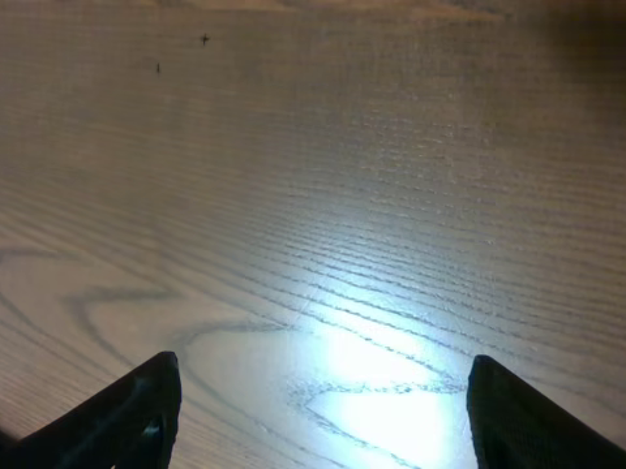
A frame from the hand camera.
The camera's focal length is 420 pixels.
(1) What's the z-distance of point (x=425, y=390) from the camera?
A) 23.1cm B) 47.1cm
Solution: A) 23.1cm
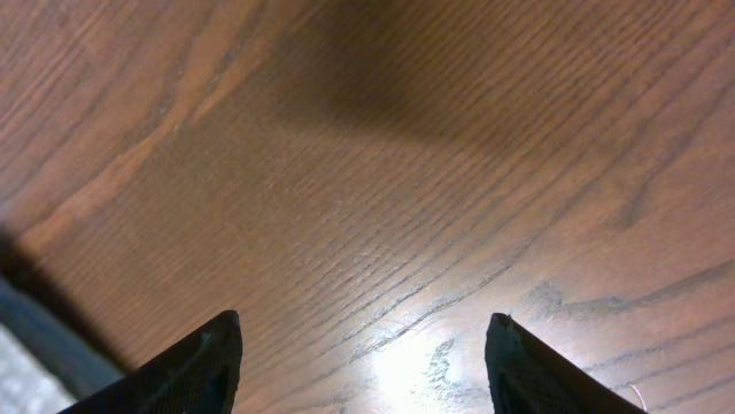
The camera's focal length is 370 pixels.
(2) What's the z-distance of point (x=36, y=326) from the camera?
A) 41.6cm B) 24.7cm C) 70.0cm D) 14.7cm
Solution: B) 24.7cm
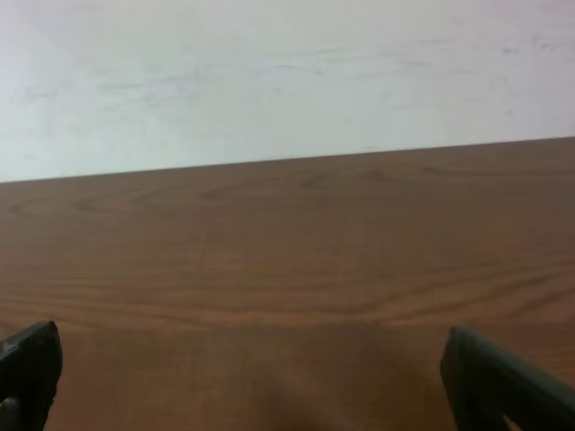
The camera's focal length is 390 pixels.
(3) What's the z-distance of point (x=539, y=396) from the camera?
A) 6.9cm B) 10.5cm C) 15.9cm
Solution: A) 6.9cm
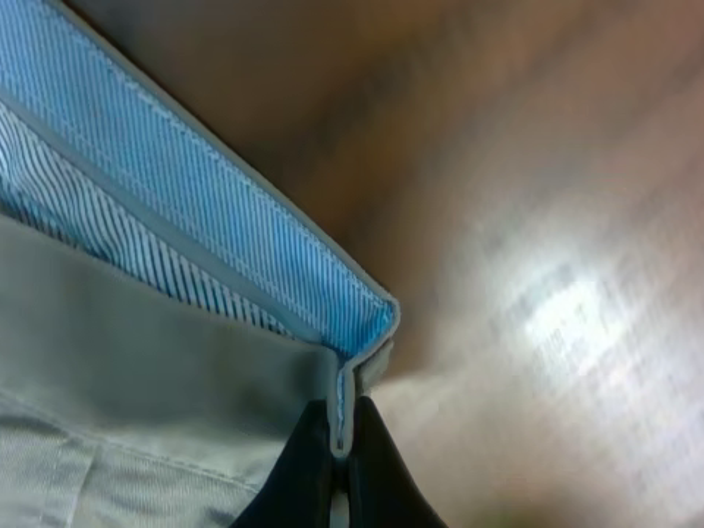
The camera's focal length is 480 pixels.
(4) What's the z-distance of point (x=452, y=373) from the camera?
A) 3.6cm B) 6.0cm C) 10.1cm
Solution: C) 10.1cm
